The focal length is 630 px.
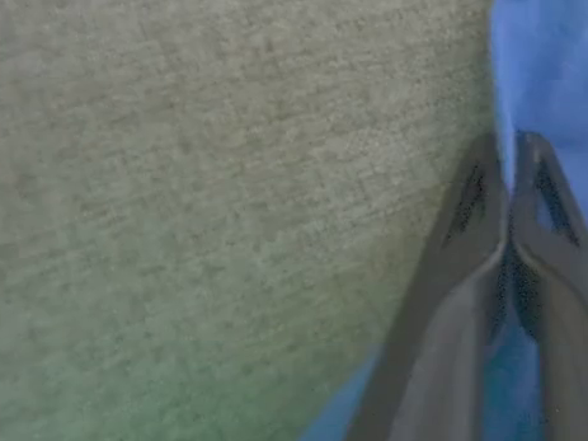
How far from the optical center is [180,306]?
0.096 m

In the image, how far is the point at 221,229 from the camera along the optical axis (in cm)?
9.5

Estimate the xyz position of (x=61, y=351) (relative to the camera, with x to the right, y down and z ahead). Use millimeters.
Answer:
(-29, 16, 98)

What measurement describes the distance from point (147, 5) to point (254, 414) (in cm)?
6.0

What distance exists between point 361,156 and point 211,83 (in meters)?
0.024

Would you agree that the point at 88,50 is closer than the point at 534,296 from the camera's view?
No

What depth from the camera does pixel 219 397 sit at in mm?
96

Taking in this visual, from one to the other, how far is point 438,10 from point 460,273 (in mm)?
42

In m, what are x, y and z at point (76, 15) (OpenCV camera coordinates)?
(-0.030, -0.029, 0.096)

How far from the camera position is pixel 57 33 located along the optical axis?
3.81 inches

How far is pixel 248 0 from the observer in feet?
0.308

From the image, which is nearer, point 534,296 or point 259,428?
point 534,296

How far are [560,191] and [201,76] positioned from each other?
0.054 metres

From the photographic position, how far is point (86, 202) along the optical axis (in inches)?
3.80

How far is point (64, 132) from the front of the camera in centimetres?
9.7

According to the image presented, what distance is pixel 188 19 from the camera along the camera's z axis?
0.095 metres

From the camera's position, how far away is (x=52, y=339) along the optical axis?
0.320 ft

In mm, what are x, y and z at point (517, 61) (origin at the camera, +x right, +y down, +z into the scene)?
(34, -24, 90)

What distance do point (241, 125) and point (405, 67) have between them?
25 millimetres

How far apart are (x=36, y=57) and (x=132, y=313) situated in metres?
0.038
